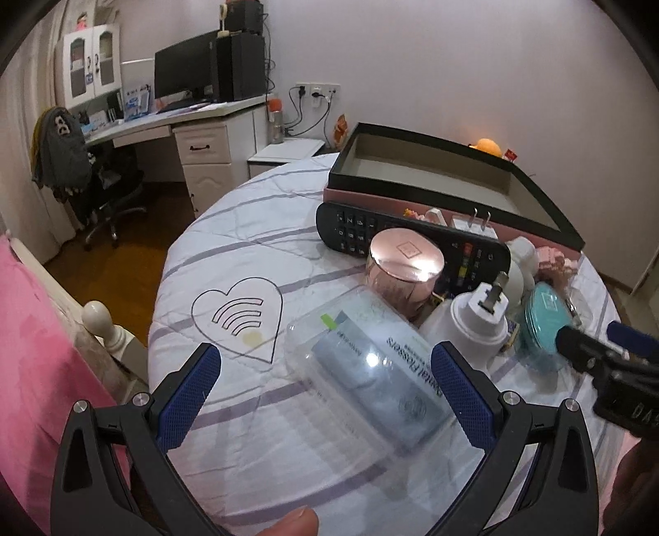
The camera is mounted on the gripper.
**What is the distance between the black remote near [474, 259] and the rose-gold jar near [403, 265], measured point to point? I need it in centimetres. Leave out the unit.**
5.4

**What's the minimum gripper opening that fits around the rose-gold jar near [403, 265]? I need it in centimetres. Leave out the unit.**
4.4

